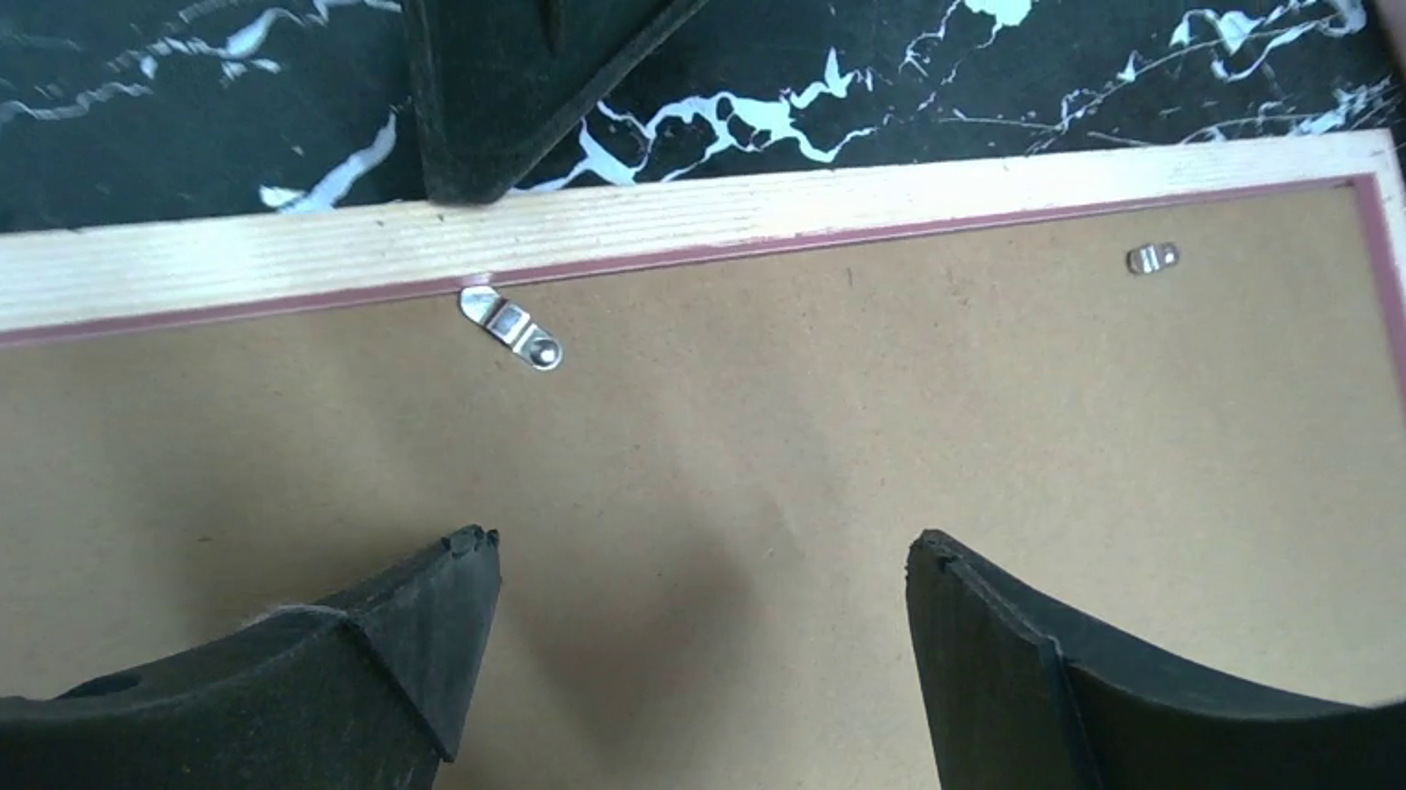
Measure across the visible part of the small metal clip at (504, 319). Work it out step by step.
Physical span ≈ 2.4 cm
Edge pixels: (465, 289), (560, 362)
Span in the image = √((560 − 465)² + (362 − 289)²) = 120 px
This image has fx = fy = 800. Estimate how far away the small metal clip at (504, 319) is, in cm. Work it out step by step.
Distance = focal length × physical span ÷ span in the image = 800 × 2.4 ÷ 120 = 16.0 cm
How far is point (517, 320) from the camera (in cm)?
16.4
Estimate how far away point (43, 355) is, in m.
0.132
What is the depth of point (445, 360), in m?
0.159
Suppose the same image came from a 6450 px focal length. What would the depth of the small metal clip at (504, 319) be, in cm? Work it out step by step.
Distance = focal length × physical span ÷ span in the image = 6450 × 2.4 ÷ 120 = 129.0 cm
